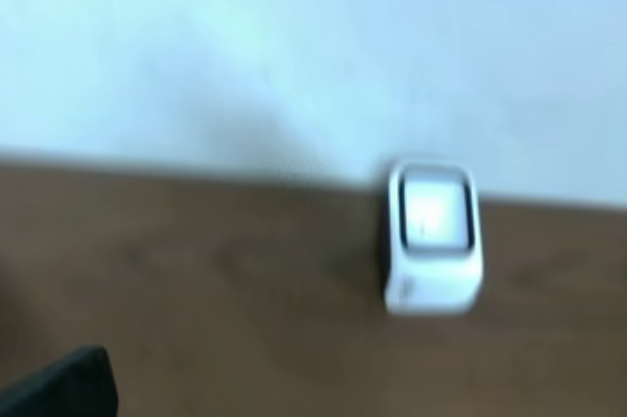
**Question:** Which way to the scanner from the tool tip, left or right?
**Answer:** Right

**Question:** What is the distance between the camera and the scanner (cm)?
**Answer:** Approximately 52.5 cm

